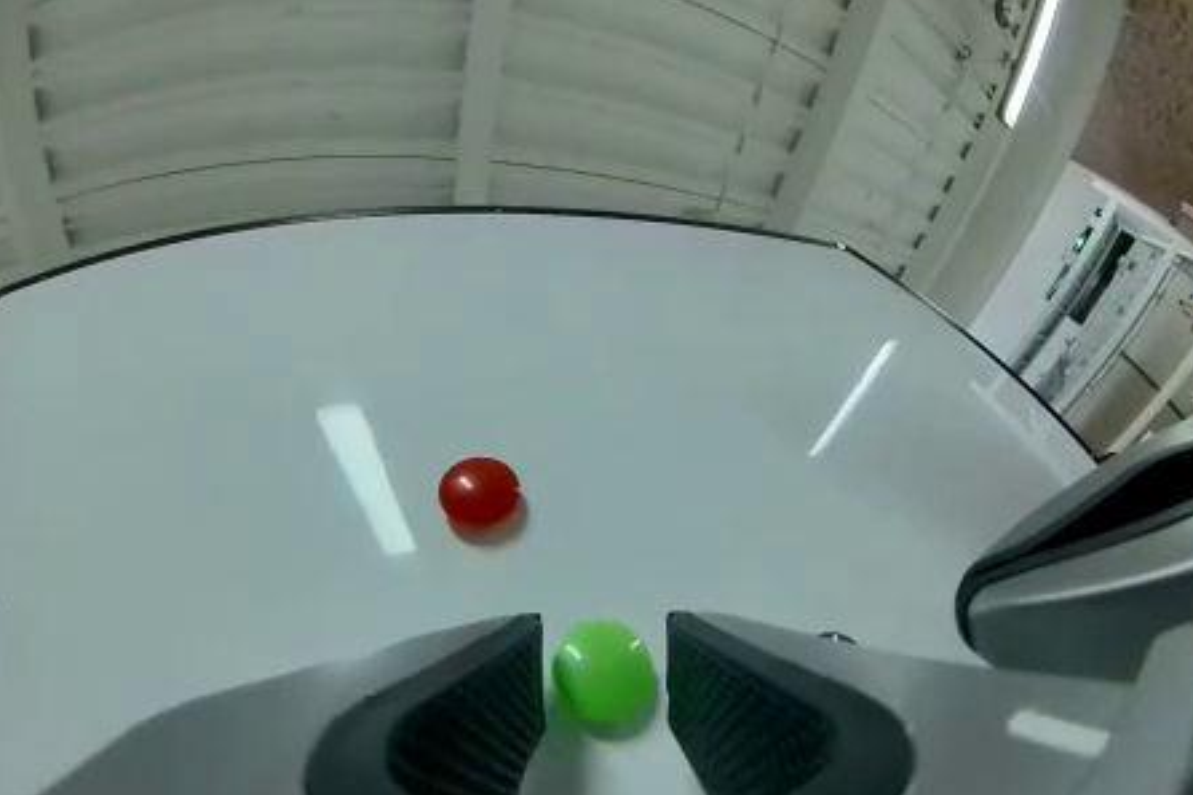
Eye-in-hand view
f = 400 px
> Tell me which of the red magnet near (480, 488) and the green magnet near (605, 675) is more distant from the lens.
A) the green magnet B) the red magnet
B
> I'd like to know the width of the red magnet near (480, 488).
A) 2.7 centimetres B) 1.5 centimetres
A
> Measure the straight-line distance from the green magnet near (605, 675) to the red magnet near (480, 488).
A) 6.9 centimetres B) 25.4 centimetres C) 13.3 centimetres
A
